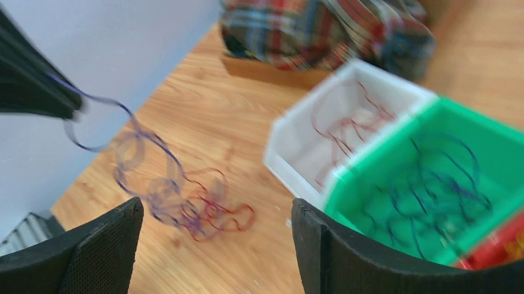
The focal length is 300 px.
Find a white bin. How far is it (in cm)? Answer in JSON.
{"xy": [297, 158], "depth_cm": 44.2}
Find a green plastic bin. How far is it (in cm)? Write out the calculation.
Pixel: (498, 144)
Opposite edges: (395, 134), (480, 241)
Span in pixels = √((480 − 395)² + (241 − 134)²) = 137 px
Real span ≈ 12.2 cm
Depth = focal length × real span / span in pixels = 300 × 12.2 / 137 = 26.7 cm
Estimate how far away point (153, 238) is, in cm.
48.1
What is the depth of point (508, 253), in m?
0.24
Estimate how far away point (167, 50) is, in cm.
76.1
